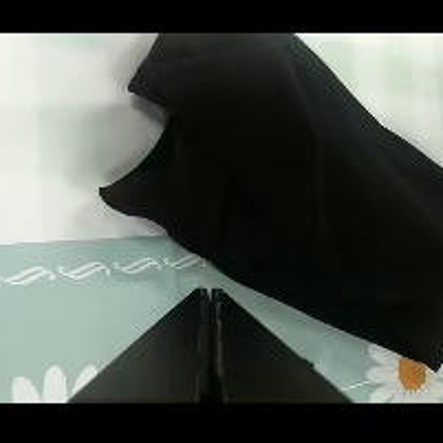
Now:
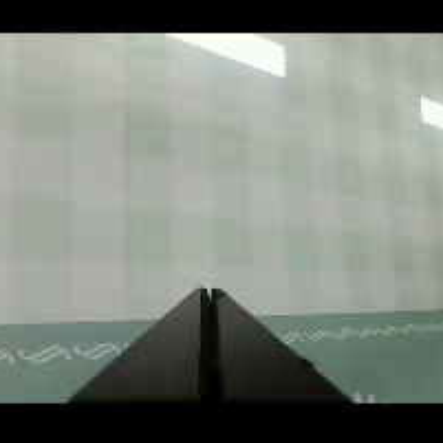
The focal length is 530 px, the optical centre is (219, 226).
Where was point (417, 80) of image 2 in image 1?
out of view
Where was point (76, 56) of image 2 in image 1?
out of view
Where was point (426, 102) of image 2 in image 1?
out of view
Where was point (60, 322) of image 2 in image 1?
[98, 239]
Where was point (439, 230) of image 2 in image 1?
out of view
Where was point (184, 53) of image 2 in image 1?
out of view
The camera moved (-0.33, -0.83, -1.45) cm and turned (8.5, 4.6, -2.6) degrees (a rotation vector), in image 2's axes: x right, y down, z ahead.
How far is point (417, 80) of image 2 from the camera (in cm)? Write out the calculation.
In image 1: out of view, so can't triangulate
Depth by eye ≈ 63.6 cm
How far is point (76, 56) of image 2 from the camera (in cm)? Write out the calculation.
In image 1: out of view, so can't triangulate
Depth by eye ≈ 36.6 cm
